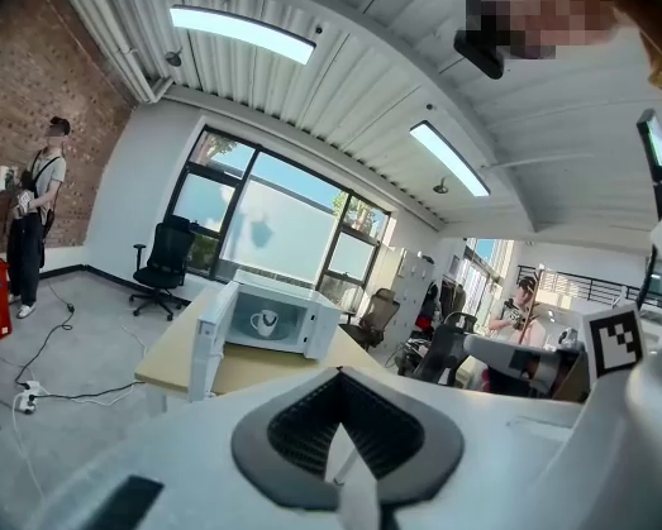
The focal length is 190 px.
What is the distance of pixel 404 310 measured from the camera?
9.865ft

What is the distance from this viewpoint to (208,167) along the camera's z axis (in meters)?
2.359

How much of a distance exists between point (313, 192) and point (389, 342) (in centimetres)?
276.9

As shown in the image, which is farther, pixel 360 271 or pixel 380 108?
pixel 360 271

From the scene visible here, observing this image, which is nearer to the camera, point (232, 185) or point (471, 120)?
point (471, 120)

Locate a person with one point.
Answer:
[31,228]

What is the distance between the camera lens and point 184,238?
1.992 meters

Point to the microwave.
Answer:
(291, 316)

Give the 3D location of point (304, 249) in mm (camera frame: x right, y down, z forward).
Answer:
(-427, -247, 3051)

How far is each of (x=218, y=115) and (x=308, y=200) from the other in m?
1.827

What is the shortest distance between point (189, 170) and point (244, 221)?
114.2cm

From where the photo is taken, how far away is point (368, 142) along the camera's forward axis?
224.2cm

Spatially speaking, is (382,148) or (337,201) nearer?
(382,148)

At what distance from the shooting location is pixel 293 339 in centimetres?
75.3

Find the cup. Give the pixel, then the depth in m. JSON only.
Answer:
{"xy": [266, 324], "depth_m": 0.697}

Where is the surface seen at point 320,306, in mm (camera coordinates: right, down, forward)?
(-40, 167, 747)

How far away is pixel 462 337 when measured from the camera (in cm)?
126.1

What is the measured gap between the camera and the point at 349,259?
10.998ft

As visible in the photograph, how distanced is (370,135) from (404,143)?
425mm

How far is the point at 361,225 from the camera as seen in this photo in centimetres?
337.0
